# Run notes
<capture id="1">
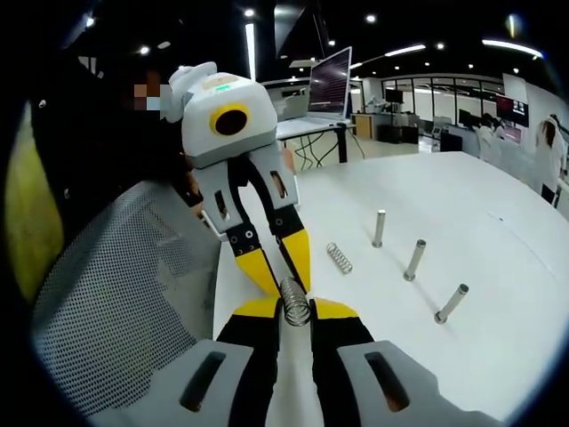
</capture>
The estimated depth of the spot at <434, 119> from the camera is 360cm.
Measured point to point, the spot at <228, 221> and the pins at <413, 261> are 20cm apart.
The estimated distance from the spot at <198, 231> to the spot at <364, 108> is 592cm.
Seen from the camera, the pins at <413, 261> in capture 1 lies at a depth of 18cm.
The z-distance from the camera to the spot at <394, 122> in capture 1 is 384cm.
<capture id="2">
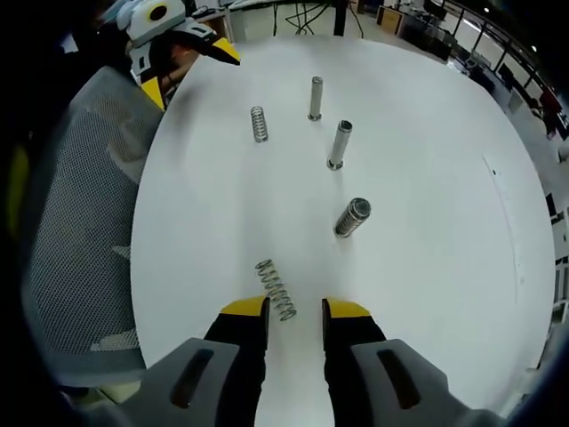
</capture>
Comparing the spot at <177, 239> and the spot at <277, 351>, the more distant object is the spot at <177, 239>.
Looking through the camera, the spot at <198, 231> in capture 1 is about 30cm away.
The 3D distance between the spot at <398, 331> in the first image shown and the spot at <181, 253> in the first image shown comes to 29cm.
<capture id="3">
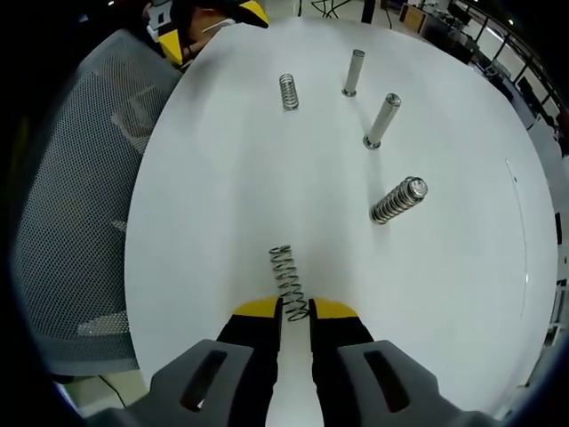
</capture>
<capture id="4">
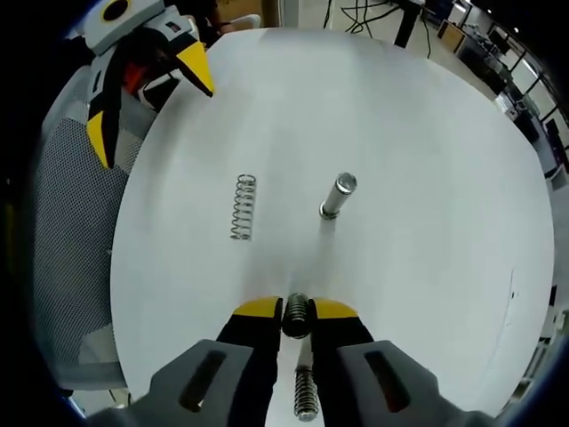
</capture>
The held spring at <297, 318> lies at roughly 9cm from the camera.
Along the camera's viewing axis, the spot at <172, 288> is 14cm out.
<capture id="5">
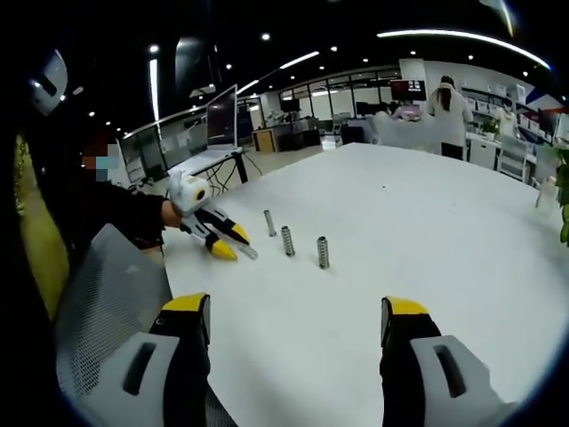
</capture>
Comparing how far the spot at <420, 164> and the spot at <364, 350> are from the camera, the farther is the spot at <420, 164>.
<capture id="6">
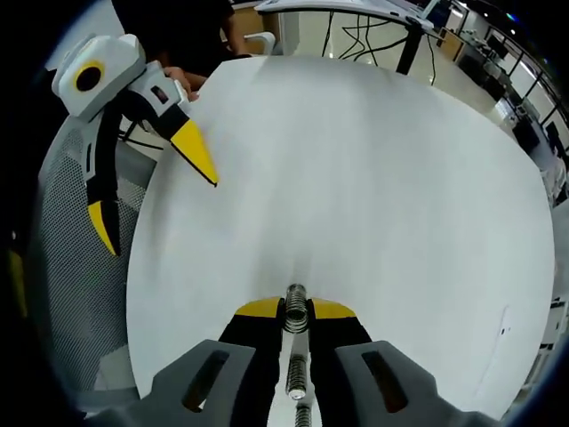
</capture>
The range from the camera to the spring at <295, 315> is 10cm.
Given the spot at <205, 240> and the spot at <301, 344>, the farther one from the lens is the spot at <205, 240>.
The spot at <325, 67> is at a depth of 26cm.
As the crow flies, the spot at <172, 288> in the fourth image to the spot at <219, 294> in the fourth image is 5cm.
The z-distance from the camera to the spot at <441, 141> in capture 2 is 20cm.
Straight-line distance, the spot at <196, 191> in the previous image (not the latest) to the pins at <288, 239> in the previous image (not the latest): 19cm.
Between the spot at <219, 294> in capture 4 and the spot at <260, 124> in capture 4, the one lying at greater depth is the spot at <260, 124> in capture 4.
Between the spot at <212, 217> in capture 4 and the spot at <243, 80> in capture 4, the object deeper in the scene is the spot at <243, 80> in capture 4.
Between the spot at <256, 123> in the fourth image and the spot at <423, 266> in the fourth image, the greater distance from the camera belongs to the spot at <256, 123> in the fourth image.
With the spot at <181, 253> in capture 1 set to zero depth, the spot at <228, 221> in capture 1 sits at -10cm.
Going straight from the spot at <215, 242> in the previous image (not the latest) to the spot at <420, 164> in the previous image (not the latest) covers 81cm.
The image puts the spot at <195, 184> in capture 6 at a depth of 20cm.
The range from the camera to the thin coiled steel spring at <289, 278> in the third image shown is 13cm.
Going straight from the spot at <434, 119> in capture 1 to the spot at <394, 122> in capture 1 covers 143cm.
